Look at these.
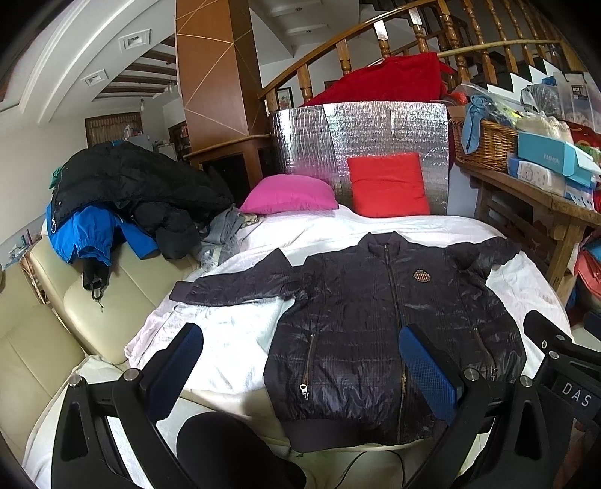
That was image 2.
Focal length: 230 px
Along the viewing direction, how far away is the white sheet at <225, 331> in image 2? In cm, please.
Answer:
52.5
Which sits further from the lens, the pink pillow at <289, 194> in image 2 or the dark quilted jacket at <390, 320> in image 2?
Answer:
pink pillow
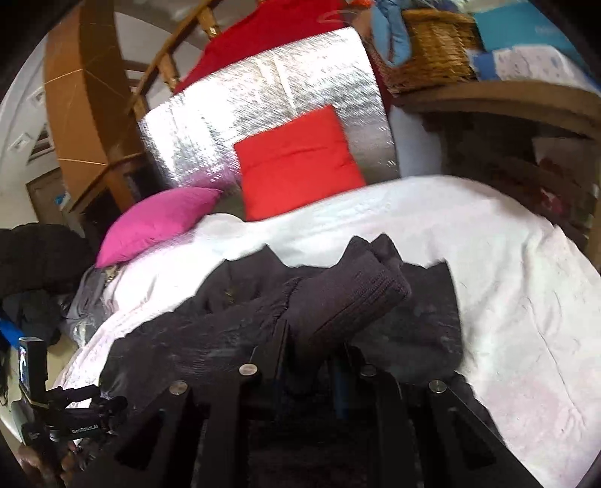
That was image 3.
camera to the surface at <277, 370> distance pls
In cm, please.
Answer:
8.1
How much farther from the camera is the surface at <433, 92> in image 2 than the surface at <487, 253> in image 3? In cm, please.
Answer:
64.9
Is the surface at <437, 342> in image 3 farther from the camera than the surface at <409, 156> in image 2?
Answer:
nope
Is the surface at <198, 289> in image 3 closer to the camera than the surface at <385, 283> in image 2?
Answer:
yep
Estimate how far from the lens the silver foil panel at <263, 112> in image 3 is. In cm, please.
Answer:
71.4
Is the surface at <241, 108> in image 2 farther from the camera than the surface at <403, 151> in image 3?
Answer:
yep
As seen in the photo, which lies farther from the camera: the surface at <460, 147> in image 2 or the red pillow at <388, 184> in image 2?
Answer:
red pillow at <388, 184> in image 2
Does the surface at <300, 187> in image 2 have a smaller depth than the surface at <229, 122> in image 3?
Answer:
nope
